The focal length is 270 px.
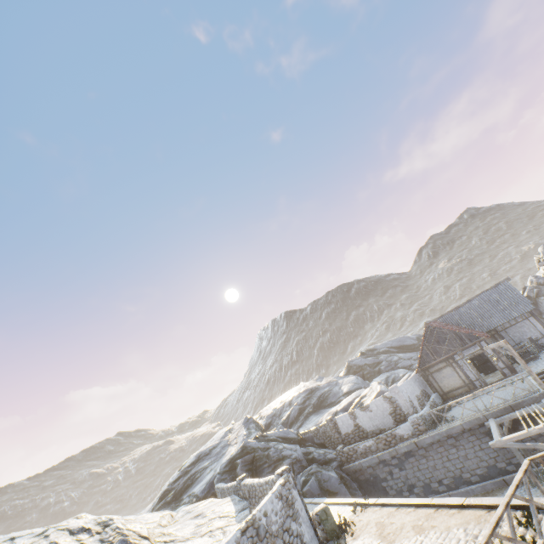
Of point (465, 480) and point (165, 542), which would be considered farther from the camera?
point (465, 480)

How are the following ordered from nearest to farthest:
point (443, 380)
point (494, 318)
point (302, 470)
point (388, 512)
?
point (388, 512)
point (302, 470)
point (443, 380)
point (494, 318)

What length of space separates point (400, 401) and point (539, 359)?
37.0ft

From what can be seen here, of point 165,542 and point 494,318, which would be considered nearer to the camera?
point 165,542

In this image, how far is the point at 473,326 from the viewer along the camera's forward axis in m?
25.8

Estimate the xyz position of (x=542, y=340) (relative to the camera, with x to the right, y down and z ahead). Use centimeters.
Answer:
(2316, 585, 2327)

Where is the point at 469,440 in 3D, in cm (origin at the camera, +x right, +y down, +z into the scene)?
(1194, 1020, 1644)

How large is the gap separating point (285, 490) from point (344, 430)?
39.2 ft

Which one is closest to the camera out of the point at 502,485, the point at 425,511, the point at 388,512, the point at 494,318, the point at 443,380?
the point at 425,511

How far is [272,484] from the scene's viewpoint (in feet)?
43.3

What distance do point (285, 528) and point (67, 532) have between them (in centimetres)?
1120

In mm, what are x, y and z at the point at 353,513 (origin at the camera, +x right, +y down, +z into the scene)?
(3880, 11558, 13000)

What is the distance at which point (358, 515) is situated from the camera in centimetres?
1261

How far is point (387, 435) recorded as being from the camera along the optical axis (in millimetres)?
19203

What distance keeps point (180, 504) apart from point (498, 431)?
81.9 feet

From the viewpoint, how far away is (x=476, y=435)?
16297 millimetres

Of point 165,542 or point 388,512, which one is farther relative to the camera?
point 165,542

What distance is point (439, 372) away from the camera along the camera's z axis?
22672 mm

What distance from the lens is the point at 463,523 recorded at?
8734mm

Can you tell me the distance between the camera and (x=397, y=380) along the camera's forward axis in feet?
108

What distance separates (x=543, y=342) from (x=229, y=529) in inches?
1099

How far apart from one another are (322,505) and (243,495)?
6.33 m

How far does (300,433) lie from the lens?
25047 mm
